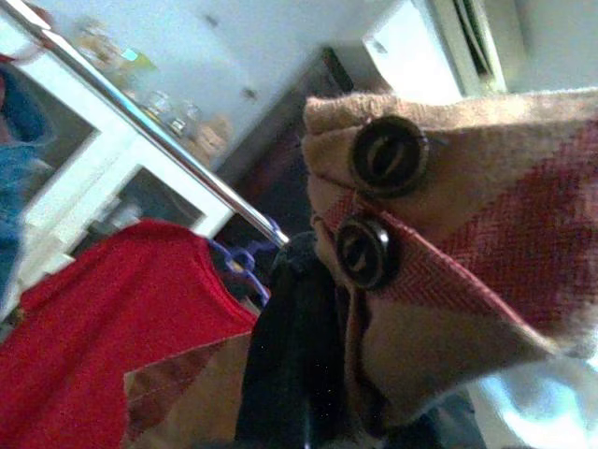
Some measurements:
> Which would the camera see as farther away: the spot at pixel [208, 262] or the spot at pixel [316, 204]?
It's the spot at pixel [208, 262].
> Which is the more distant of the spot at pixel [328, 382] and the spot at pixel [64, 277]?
The spot at pixel [64, 277] is further.
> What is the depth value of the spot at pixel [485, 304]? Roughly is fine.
It's roughly 55 mm from the lens.
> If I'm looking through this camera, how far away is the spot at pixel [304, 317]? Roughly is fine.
65 mm.
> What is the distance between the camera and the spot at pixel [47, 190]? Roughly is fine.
I'd estimate 875 mm.
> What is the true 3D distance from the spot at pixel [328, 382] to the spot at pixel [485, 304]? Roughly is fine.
Around 28 mm, point to point.
